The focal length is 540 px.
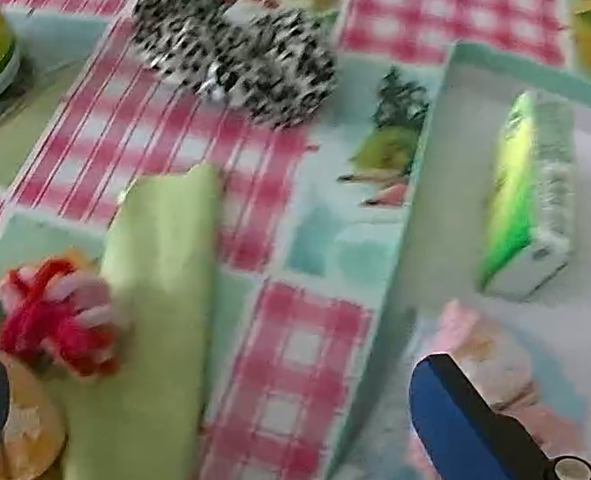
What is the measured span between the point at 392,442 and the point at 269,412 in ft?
0.15

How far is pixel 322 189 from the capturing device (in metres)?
0.22

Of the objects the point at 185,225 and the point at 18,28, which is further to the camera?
the point at 18,28

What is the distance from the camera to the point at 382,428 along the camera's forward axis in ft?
0.54

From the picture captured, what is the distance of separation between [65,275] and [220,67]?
0.332ft

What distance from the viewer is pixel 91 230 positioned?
0.692 ft

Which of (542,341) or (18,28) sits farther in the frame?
(18,28)

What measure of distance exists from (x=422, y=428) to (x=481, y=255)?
0.11 metres

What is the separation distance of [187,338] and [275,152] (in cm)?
8.8

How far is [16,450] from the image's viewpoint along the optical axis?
15.5 centimetres

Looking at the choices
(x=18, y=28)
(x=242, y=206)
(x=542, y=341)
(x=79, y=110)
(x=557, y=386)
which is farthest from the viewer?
(x=18, y=28)

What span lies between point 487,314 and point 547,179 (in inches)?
2.21

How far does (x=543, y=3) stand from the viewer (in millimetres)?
268

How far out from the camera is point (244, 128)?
0.23 metres

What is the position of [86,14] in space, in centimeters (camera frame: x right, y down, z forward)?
(-11.5, -12.7, 26.8)

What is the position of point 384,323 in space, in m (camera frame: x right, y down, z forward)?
(0.029, 0.027, 0.172)

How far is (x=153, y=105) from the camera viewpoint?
239 millimetres

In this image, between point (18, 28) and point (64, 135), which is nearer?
point (64, 135)

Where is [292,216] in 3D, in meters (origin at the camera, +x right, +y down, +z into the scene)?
(-0.001, -0.009, 0.214)

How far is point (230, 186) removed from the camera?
0.22m

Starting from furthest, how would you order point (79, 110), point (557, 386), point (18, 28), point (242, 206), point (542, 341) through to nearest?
point (18, 28), point (79, 110), point (242, 206), point (542, 341), point (557, 386)

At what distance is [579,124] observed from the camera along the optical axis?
0.23 m

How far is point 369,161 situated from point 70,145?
13.4 centimetres
